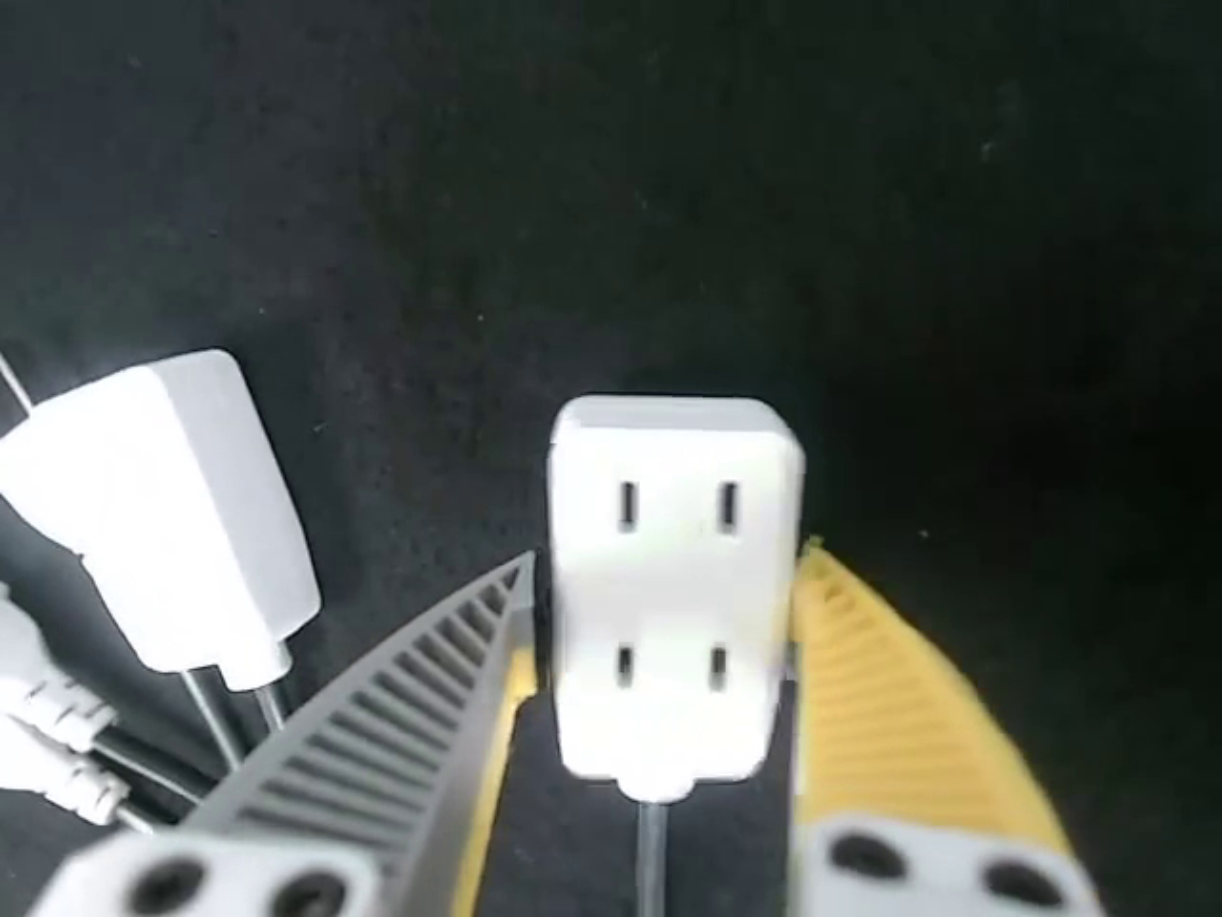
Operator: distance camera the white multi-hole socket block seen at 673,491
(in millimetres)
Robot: ~111 mm
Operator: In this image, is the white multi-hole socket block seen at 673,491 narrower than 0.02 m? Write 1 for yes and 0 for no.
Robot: 0
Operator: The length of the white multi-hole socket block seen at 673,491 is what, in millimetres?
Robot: ~57 mm
